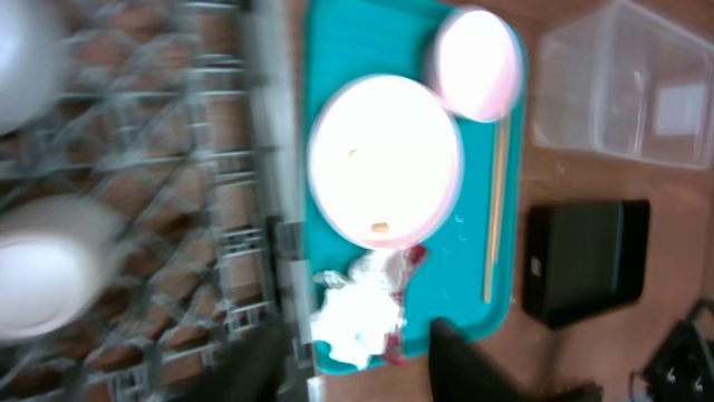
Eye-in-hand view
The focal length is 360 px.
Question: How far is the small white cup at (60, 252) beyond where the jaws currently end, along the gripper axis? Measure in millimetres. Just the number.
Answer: 85

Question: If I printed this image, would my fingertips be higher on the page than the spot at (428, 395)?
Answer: Yes

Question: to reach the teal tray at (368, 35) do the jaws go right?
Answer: Yes

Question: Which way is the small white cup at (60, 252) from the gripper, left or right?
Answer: left

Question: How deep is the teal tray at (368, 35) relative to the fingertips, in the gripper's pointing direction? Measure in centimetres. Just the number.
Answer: 34.9

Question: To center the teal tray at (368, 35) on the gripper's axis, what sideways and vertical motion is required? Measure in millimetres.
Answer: 11 to the right; 62 up

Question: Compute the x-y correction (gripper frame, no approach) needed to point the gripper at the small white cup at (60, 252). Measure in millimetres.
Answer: 154 to the left; 34 down

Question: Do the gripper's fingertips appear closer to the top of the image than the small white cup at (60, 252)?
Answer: No

